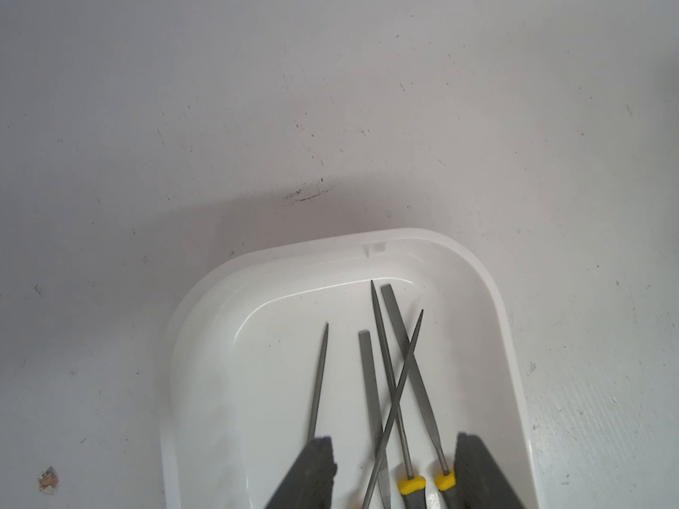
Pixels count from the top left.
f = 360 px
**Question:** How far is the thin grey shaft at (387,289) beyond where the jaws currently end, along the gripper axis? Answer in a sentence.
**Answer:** The fingertips would draw level with the thin grey shaft at (387,289) after a forward move of 14.7 centimeters.

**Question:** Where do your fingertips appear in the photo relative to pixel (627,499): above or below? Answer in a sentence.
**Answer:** In the photo, the fingertips are above pixel (627,499).

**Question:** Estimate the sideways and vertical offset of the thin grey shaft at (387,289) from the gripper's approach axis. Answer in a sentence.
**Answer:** To line the gripper up with the thin grey shaft at (387,289) in its own frame, it should move 1.5 centimeters to the right and 6.0 centimeters down.

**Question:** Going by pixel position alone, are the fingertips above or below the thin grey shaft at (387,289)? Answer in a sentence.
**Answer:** The fingertips appear below the thin grey shaft at (387,289) in the photo.

